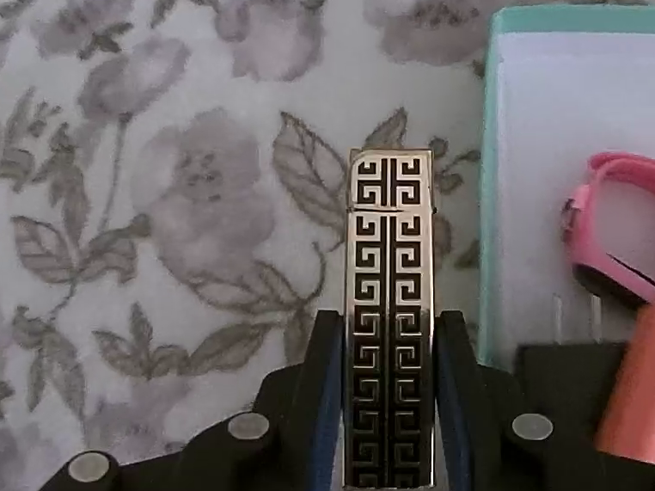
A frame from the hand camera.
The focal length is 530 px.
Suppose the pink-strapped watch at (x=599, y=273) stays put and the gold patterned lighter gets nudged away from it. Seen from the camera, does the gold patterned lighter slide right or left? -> Left.
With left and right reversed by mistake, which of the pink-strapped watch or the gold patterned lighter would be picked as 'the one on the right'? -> The gold patterned lighter.
